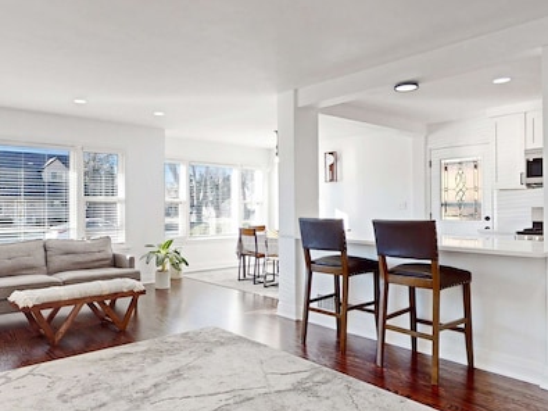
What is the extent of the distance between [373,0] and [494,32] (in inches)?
44.5

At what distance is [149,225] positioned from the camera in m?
6.75

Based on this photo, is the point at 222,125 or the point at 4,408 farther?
the point at 222,125

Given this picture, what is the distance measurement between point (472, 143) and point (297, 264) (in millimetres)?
3326

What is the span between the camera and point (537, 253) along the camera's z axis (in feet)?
10.2

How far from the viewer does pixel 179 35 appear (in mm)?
3164

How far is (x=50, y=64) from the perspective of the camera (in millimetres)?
3653

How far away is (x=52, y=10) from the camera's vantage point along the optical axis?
265 centimetres

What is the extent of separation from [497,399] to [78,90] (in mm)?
4470

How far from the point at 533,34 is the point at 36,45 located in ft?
11.6

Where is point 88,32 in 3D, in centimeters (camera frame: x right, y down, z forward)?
(-133, -124, 302)

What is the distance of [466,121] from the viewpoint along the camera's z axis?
6.57 metres

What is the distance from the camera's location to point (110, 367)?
3.08m

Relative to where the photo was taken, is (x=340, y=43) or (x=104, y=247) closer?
(x=340, y=43)

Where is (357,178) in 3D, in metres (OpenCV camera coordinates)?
(1.40, -0.47, 8.02)

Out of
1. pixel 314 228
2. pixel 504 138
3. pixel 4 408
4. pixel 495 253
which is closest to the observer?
pixel 4 408

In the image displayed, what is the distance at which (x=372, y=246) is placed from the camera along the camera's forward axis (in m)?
4.07

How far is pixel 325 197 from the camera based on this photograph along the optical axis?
28.1 feet

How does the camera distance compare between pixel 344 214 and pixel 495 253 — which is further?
pixel 344 214

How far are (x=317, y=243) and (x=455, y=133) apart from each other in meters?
3.81

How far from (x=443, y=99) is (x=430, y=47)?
1865 millimetres

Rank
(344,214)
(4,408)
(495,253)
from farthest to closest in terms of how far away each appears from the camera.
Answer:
(344,214), (495,253), (4,408)

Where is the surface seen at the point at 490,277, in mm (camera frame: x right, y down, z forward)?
(1525, 511, 3460)
